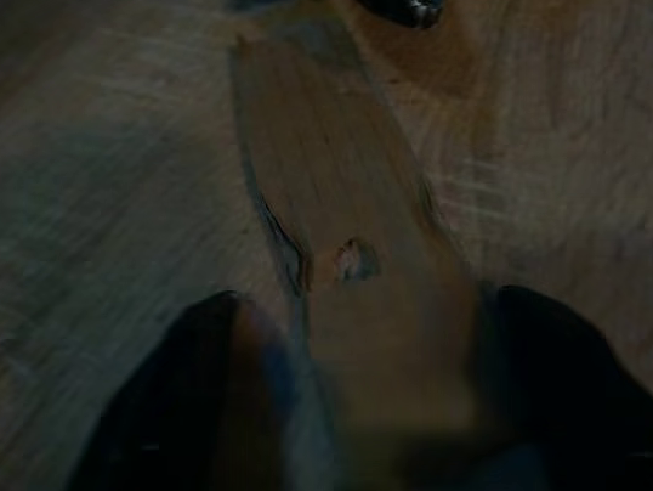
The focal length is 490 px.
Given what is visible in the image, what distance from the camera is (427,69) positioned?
159mm

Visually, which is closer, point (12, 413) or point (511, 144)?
point (12, 413)

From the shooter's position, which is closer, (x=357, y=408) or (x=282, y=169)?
(x=357, y=408)

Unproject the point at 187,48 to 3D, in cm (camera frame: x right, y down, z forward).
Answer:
(-5.1, -7.2, 17.9)

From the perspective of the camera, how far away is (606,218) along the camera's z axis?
12.1cm

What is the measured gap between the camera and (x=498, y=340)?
0.326ft

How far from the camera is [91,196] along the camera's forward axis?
0.466ft

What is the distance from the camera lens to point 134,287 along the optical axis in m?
0.124

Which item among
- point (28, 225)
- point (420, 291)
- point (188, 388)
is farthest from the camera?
point (28, 225)

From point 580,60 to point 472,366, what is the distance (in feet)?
0.368

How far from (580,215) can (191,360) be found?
0.319ft

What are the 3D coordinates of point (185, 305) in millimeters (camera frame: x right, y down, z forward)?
(-34, 15, 121)

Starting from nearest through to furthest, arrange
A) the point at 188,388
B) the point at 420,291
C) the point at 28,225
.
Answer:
1. the point at 188,388
2. the point at 420,291
3. the point at 28,225

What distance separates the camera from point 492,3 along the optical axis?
0.176 meters

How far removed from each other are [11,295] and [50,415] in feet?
0.117

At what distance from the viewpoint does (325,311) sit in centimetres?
10.8

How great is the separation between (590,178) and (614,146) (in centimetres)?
1.4

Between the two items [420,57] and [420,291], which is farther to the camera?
[420,57]

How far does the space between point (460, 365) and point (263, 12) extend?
0.152 meters

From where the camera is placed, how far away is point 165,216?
13.6 cm

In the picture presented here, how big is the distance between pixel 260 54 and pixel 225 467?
0.133m

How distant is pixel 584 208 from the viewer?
123 mm

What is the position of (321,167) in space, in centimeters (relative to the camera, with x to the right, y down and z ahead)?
(-0.2, -2.0, 12.9)
